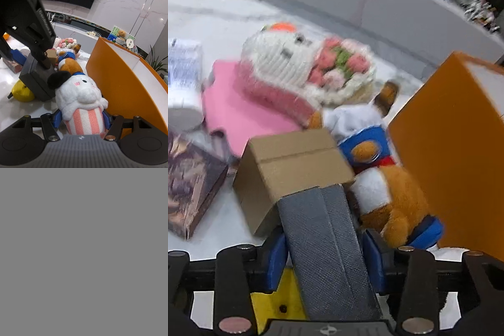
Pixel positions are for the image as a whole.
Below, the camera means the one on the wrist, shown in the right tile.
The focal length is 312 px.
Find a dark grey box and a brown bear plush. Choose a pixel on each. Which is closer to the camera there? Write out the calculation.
Dark grey box: at (329, 248), depth ≈ 11.2 cm
Brown bear plush: at (390, 198), depth ≈ 17.1 cm
Compare the depths: 11.2 < 17.1
Answer: dark grey box
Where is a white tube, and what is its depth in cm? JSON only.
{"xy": [174, 81], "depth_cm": 20.6}
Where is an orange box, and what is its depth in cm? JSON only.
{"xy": [494, 173], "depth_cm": 21.4}
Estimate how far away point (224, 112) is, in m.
0.216
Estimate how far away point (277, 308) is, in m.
0.153
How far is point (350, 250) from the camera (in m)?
0.114
